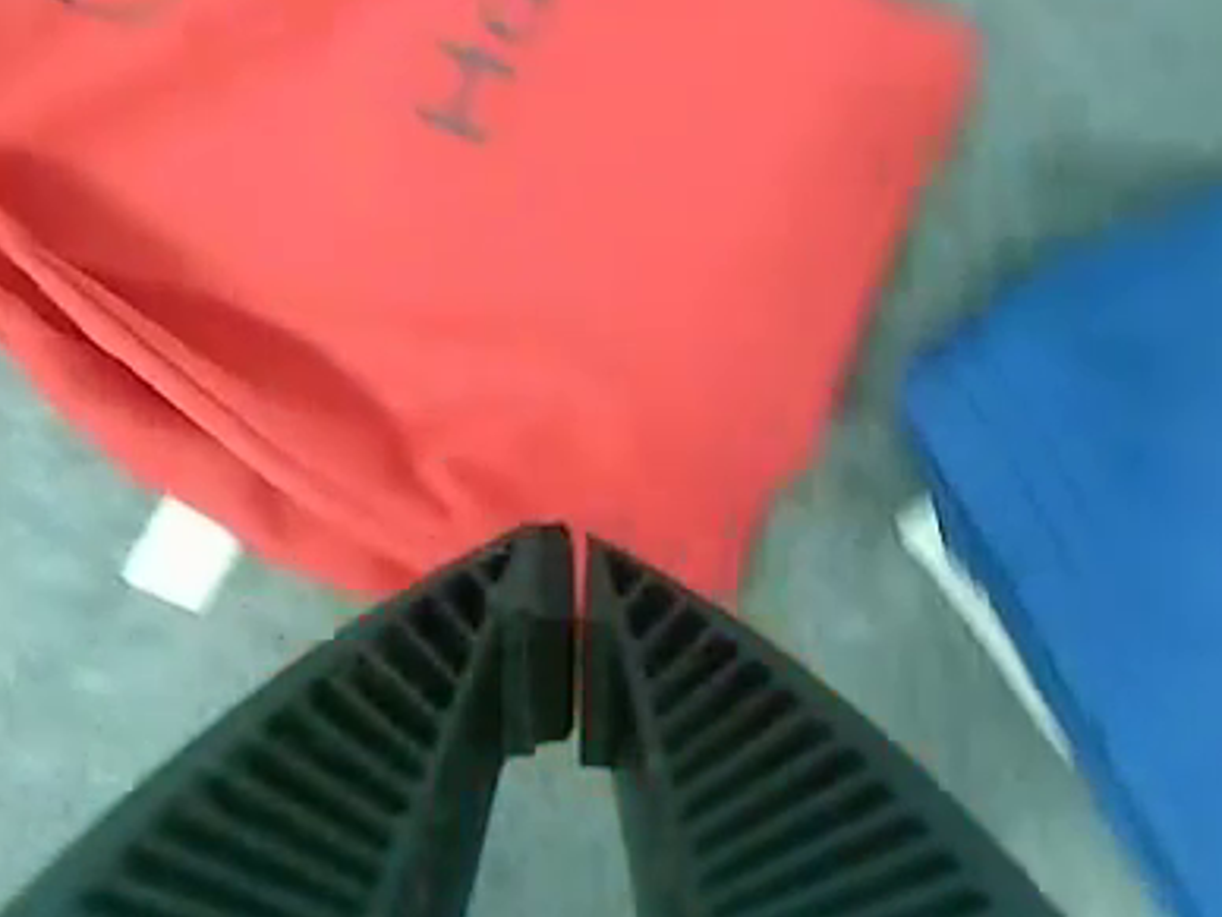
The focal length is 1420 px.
<question>What's the distance to the small white tag at <184, 556> from the camera position? Tell me briefly.</question>
<answer>Somewhere near 26.7 centimeters.</answer>
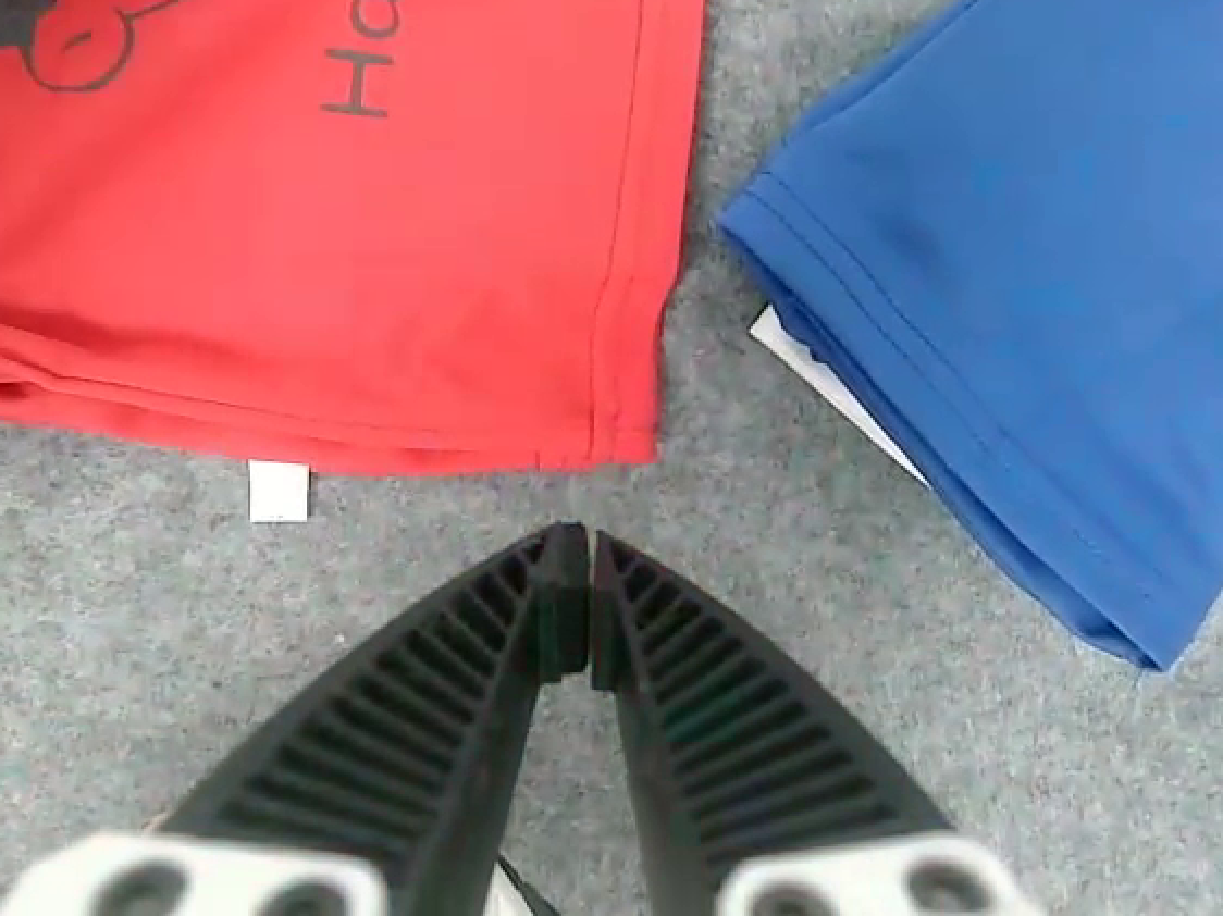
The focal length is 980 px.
<question>What's the distance to the neatly blue fabric shirt at <1045, 231> from the camera position? Tell me briefly.</question>
<answer>Somewhere near 23.9 centimeters.</answer>
